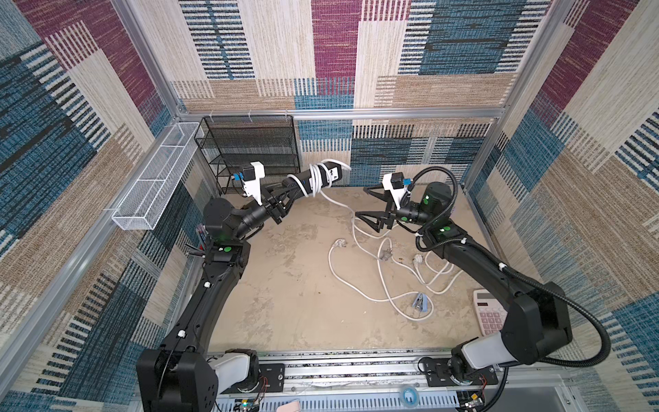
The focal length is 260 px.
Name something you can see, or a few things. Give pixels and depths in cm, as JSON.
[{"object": "blue binder clip", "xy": [421, 302], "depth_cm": 86.5}]
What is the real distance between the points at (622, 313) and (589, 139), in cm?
42.3
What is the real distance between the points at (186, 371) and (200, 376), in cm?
2.6
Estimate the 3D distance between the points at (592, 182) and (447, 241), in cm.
42.5
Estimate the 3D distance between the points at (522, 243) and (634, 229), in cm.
35.1
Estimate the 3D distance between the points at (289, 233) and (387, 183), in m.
0.57
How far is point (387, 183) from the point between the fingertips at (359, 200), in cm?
11.3
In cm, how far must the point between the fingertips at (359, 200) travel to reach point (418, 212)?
15.6
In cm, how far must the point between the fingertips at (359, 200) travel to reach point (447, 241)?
24.5
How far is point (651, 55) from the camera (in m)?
0.53
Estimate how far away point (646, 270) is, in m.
0.55
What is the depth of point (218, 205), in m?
0.53
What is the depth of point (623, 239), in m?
0.59
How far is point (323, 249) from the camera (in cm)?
102.6
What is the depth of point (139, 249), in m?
0.76
